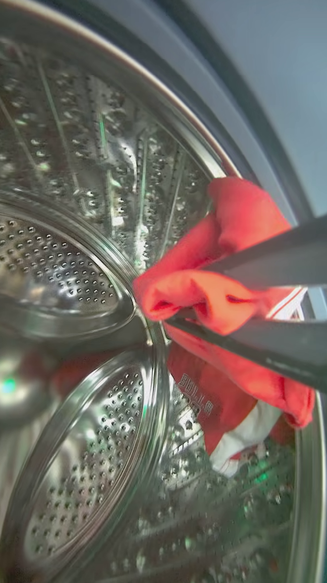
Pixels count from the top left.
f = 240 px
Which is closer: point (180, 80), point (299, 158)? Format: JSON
{"estimate": "point (180, 80)"}
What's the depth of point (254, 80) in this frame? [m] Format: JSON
{"estimate_m": 0.14}
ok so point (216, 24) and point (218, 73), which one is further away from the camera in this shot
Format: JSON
{"estimate": "point (218, 73)"}
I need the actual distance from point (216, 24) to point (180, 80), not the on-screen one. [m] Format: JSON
{"estimate_m": 0.03}
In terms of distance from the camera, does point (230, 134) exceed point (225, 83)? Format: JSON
{"estimate": true}
